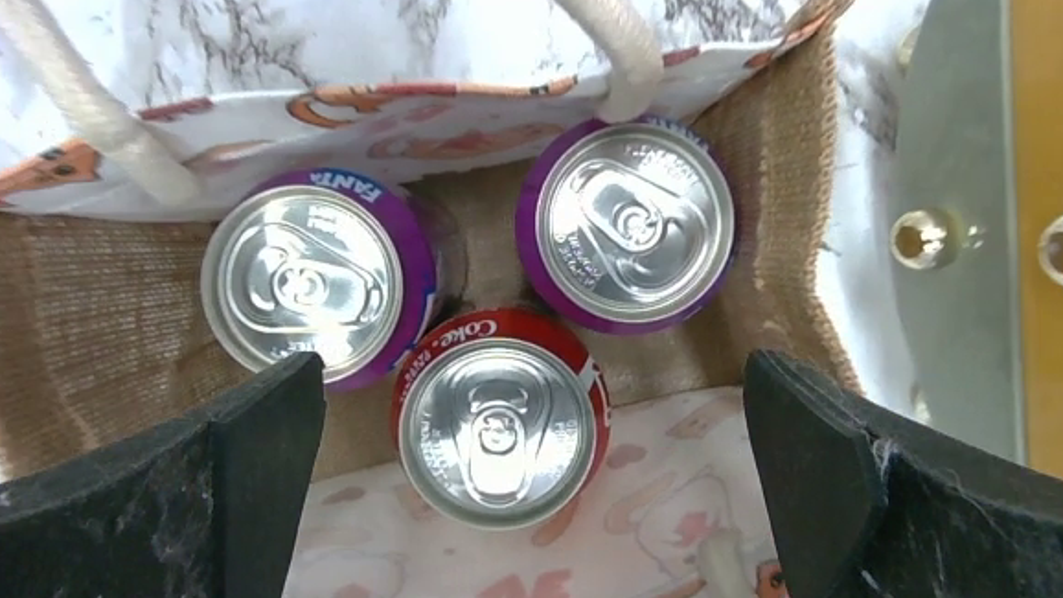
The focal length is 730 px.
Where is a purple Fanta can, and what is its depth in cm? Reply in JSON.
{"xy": [624, 214], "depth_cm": 19.7}
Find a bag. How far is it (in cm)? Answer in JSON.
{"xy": [96, 348], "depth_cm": 20.8}
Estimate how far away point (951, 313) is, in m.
0.26
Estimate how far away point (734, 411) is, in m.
0.27
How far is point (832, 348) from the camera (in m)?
0.16
